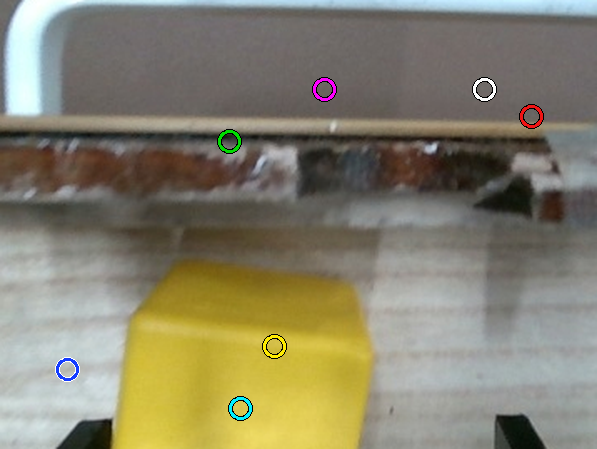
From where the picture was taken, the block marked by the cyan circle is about 13.2 centimetres away.
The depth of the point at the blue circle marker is 18.3 centimetres.
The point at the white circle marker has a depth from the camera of 27.8 centimetres.
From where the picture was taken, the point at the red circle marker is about 28.1 centimetres away.
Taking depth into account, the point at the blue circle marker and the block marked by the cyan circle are 7.2 centimetres apart.
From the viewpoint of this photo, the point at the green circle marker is 10.6 centimetres away.
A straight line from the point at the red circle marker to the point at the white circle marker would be 2.5 centimetres long.
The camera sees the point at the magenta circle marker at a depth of 27.9 centimetres.
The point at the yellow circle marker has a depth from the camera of 13.0 centimetres.
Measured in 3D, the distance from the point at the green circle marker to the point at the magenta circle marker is 18.0 centimetres.
